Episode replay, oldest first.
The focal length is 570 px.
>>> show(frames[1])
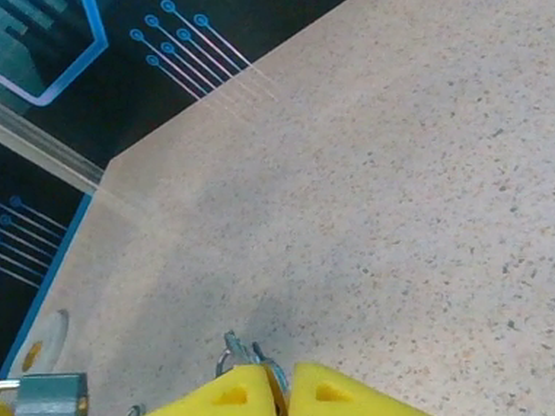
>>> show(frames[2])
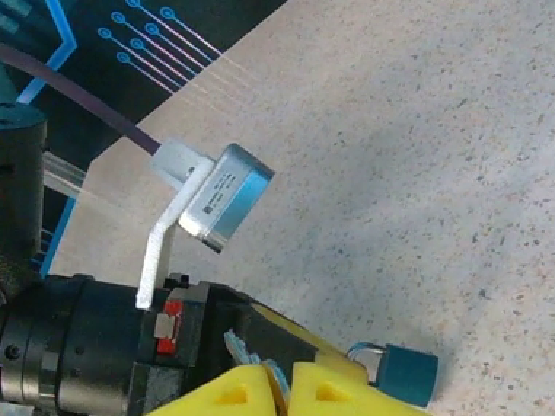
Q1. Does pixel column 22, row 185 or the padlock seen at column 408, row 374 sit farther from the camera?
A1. padlock seen at column 408, row 374

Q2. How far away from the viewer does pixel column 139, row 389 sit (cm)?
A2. 20.7

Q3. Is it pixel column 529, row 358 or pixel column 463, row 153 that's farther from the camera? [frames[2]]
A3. pixel column 463, row 153

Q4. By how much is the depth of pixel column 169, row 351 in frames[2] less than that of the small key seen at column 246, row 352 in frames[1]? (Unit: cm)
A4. 20.0

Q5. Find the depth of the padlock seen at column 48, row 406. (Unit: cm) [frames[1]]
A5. 21.5

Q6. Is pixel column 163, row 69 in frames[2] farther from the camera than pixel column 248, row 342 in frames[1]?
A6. Yes

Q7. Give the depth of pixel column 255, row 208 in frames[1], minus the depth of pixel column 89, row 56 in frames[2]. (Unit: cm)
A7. -24.2

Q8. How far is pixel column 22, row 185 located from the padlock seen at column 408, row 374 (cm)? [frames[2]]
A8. 18.5

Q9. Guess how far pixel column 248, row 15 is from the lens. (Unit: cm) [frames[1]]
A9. 67.1

